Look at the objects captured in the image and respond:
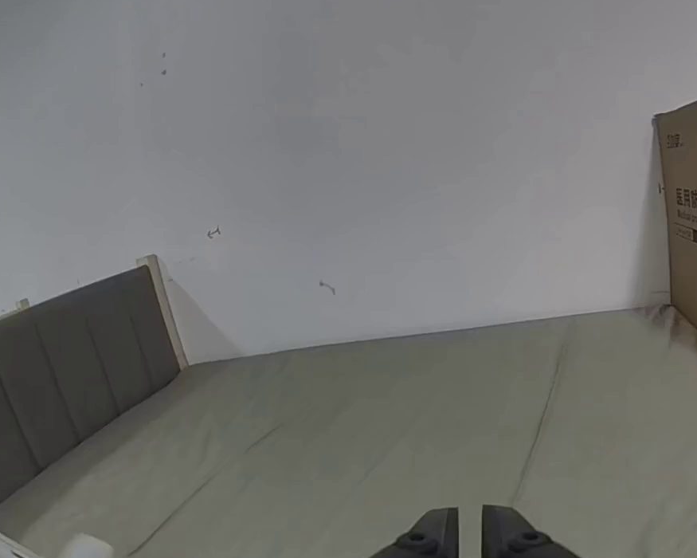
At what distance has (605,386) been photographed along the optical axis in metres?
0.66

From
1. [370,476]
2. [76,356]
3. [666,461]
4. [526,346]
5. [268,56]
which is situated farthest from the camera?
[268,56]

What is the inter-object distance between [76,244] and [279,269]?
918mm

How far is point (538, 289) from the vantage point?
1.10 meters

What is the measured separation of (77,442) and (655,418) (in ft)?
4.18

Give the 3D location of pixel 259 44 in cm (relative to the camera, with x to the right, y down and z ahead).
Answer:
(-28.6, -67.0, 120.8)

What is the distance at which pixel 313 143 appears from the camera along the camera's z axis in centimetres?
121.6

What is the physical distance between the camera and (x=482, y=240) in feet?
3.68

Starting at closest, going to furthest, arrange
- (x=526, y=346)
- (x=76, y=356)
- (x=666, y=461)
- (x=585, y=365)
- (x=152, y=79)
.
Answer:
(x=666, y=461), (x=585, y=365), (x=526, y=346), (x=76, y=356), (x=152, y=79)

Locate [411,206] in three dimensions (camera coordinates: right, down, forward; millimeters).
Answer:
(159, -191, 1165)

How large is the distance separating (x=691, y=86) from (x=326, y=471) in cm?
120.7

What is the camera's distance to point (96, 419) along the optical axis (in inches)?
43.09

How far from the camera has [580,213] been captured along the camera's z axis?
3.359 ft

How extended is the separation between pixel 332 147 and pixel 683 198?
2.911 feet

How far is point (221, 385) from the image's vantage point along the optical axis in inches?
46.34

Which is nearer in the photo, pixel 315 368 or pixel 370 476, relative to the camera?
pixel 370 476

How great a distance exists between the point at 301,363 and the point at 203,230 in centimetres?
53.0

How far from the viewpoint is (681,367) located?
636 millimetres

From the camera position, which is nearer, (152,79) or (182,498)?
(182,498)

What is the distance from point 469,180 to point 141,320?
1.04m

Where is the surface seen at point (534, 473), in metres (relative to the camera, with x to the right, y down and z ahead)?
(0.228, 0.247, 0.498)

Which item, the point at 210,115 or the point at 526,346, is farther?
the point at 210,115

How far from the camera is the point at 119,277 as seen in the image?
1299 mm
